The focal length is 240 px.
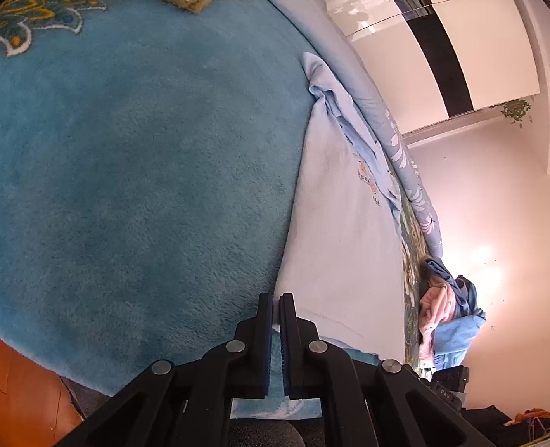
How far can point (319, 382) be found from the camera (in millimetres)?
60

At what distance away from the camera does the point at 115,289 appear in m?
0.074

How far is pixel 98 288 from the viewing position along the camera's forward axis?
0.068 meters

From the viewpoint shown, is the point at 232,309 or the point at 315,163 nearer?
the point at 232,309

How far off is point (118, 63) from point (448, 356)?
0.800m

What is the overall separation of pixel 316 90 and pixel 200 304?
33.3cm

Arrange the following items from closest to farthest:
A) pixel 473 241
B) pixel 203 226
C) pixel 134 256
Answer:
pixel 134 256 → pixel 203 226 → pixel 473 241

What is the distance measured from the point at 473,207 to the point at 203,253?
307.8 cm

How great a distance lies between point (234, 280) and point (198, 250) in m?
0.026

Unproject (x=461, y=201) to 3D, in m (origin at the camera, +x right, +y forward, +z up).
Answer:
(2.258, 2.233, 0.307)

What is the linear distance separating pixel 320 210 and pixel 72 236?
0.183 metres

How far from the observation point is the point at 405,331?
1.230ft

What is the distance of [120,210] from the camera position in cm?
8.3

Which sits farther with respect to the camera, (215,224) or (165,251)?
(215,224)

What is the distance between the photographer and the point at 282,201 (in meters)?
0.173

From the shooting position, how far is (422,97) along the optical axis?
1536 millimetres

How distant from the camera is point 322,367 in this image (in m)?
0.064

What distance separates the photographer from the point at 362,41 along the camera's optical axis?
132.4cm

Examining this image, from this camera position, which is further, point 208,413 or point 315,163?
point 315,163

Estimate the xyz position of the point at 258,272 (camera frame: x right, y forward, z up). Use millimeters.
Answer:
(-9, 135, -28)

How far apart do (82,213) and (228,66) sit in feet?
0.566

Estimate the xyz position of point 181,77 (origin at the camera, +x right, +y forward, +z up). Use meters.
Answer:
(-0.061, 0.127, 0.098)

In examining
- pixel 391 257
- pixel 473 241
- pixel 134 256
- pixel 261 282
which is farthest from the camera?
pixel 473 241
